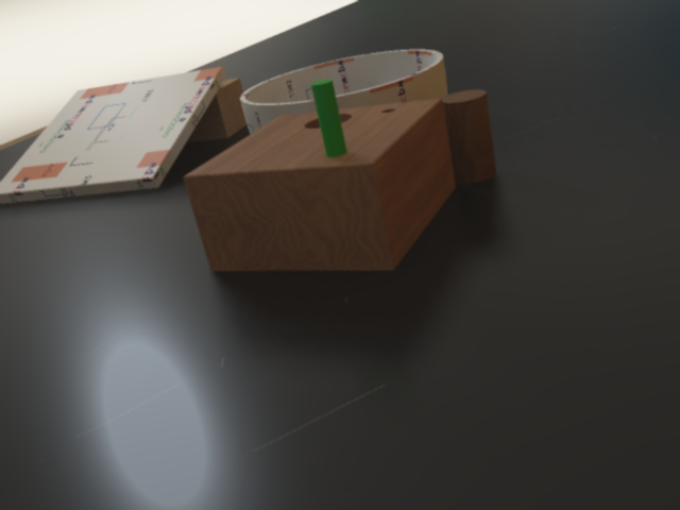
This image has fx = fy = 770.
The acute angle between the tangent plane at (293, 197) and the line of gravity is 0 deg.
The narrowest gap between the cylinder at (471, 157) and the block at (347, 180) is 5mm.
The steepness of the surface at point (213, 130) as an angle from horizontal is 90 deg.
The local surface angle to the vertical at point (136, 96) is 72 deg.
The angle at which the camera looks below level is 23 deg.
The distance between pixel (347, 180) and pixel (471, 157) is 89mm.
